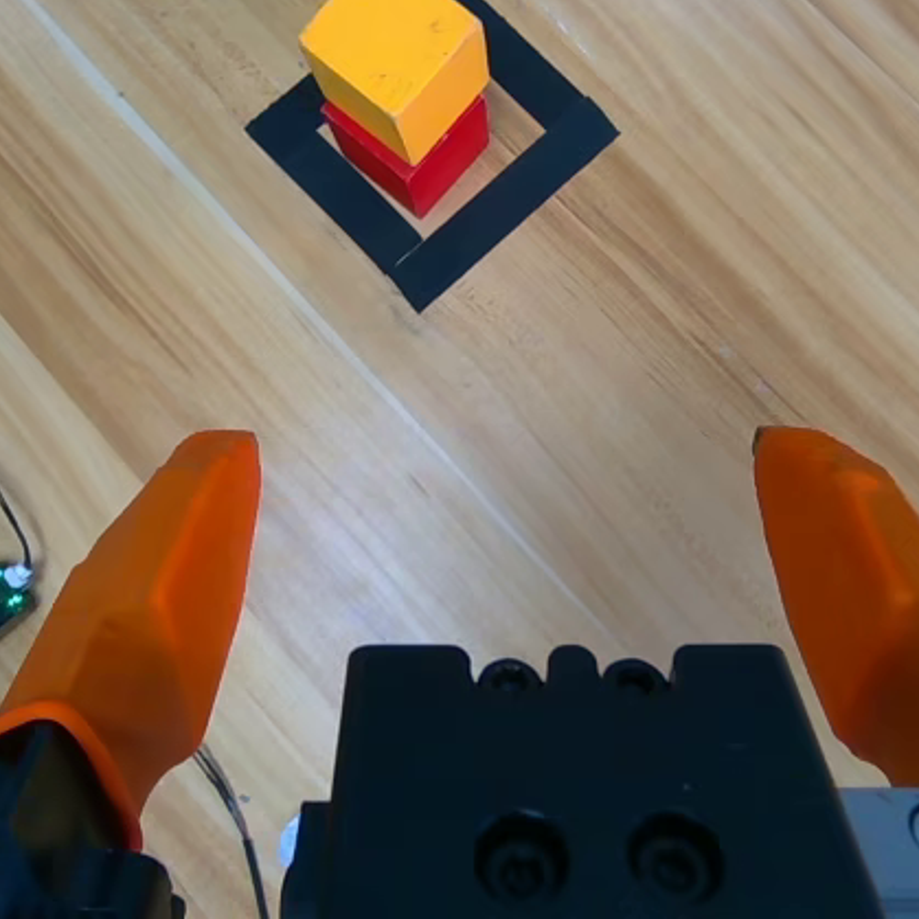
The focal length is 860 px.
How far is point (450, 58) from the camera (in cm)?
25.0
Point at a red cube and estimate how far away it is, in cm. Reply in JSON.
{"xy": [417, 185], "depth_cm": 30.1}
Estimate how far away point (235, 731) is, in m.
0.310
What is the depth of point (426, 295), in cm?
32.2
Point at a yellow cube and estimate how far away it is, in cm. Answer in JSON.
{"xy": [398, 53], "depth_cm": 24.9}
